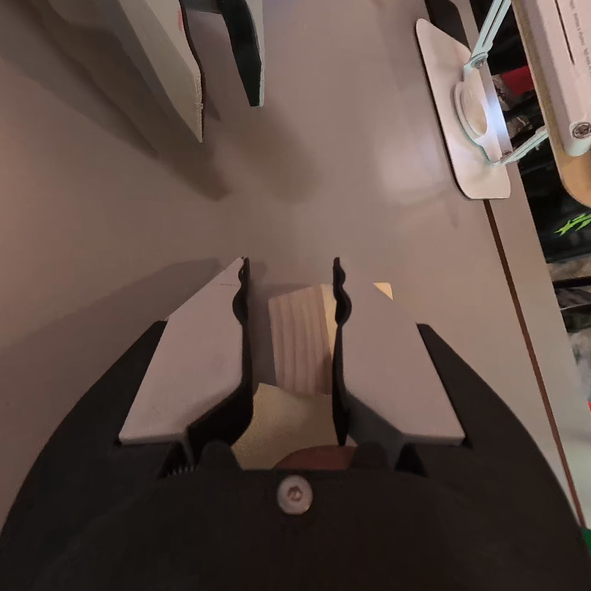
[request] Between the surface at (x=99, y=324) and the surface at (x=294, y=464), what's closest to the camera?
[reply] The surface at (x=99, y=324) is nearer.
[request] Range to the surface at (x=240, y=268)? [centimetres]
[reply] It's 12.3 cm away.
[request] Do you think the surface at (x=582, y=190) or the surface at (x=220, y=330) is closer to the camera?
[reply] Looks like the surface at (x=220, y=330).
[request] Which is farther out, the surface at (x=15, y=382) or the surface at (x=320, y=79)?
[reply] Looks like the surface at (x=320, y=79).
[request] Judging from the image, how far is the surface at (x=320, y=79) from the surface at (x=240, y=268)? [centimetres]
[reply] Close to 20.2 cm.
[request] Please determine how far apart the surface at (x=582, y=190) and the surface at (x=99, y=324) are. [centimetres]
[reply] It comes to 37.0 cm.
